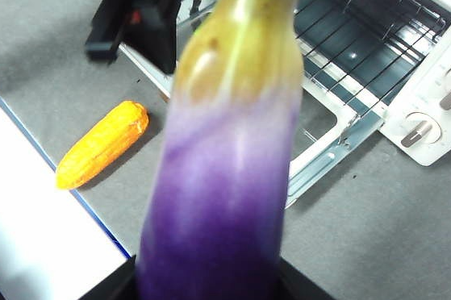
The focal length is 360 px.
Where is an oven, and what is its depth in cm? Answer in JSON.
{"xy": [422, 107], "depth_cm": 34.6}
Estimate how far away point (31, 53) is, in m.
0.516
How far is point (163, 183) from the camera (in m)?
0.090
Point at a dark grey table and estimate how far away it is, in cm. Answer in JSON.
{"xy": [373, 252], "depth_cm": 40.3}
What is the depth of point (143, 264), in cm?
9.5
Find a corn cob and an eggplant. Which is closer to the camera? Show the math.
Corn cob: at (103, 143), depth ~ 42.4 cm
Eggplant: at (220, 195), depth ~ 8.4 cm
Depths: 8.4 < 42.4
Answer: eggplant
